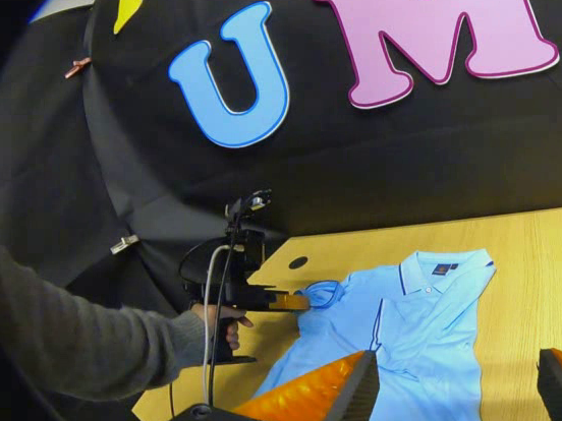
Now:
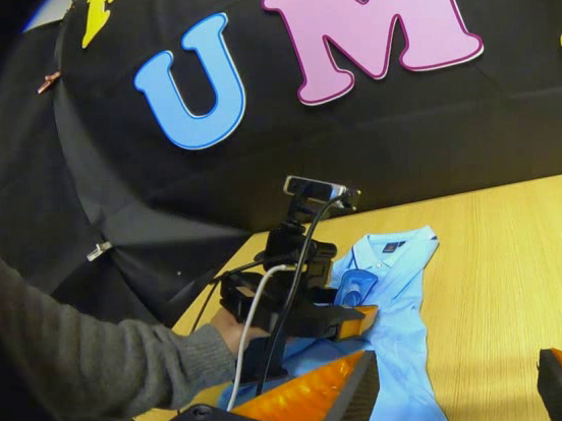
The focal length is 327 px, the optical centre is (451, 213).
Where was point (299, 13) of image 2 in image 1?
[353, 6]
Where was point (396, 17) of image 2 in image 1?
[463, 16]
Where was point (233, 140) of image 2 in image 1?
[274, 141]
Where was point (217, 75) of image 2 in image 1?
[258, 70]
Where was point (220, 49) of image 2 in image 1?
[262, 41]
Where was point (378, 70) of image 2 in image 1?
[440, 74]
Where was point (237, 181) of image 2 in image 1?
[277, 183]
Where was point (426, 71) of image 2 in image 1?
[494, 79]
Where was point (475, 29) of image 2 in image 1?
[551, 36]
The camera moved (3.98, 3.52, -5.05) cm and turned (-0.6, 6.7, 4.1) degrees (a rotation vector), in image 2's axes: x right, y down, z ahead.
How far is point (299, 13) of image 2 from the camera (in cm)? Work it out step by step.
Match in image 1: (353, 6)
Lens distortion: too large to triangulate
Estimated depth ~ 44.4 cm
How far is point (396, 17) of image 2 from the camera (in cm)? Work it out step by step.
Match in image 1: (463, 16)
Lens distortion: too large to triangulate
Estimated depth ~ 47.4 cm
